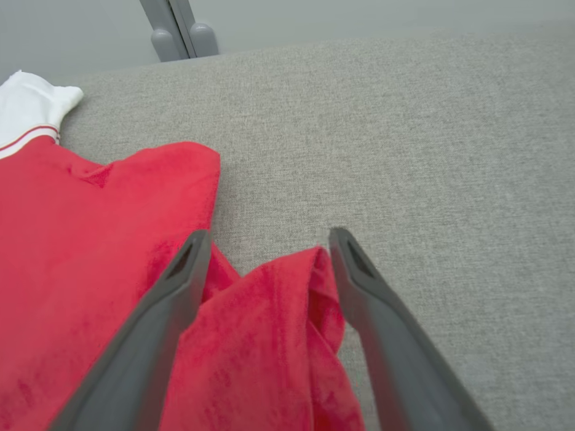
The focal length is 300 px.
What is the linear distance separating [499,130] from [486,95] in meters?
0.03

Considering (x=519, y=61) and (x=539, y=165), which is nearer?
(x=539, y=165)

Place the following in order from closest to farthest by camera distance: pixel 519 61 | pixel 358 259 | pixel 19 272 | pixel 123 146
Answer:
pixel 358 259, pixel 19 272, pixel 123 146, pixel 519 61

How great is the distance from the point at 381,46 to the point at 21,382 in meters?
0.31

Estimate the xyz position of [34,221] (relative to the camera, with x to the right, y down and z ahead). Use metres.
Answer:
(-0.155, 0.004, 0.170)

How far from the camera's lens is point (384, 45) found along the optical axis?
0.812ft

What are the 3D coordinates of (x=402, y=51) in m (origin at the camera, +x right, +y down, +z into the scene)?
(0.090, -0.128, 0.243)

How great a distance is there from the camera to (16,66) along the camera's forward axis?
518 millimetres

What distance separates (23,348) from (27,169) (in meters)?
0.13

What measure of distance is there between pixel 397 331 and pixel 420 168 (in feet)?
0.45

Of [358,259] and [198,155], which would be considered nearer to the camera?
[358,259]

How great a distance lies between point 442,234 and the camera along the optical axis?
16.7 centimetres

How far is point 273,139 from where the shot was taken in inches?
7.95

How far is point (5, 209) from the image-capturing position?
0.18m

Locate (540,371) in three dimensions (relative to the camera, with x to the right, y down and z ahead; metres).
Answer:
(0.110, 0.068, 0.138)

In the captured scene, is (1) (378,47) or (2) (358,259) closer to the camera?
(2) (358,259)

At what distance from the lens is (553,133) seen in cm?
19.6

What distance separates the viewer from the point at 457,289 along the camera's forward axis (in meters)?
0.15

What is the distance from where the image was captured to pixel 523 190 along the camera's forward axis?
0.18 metres

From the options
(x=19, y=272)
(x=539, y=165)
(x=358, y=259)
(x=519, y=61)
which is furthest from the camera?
(x=519, y=61)

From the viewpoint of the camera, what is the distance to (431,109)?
0.21 m

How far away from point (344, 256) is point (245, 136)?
0.14m

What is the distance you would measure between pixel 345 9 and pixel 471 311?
49.5 cm
